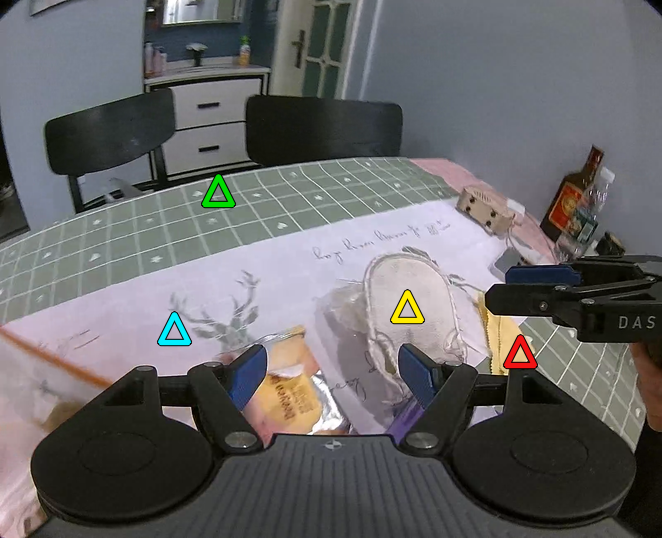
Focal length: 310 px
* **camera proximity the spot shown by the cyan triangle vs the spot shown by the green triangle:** the spot shown by the cyan triangle
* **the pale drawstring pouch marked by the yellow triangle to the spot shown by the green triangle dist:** 15 in
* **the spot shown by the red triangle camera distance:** 13 in
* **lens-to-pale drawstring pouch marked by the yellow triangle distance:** 12 in
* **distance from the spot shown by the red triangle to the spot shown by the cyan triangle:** 16 in
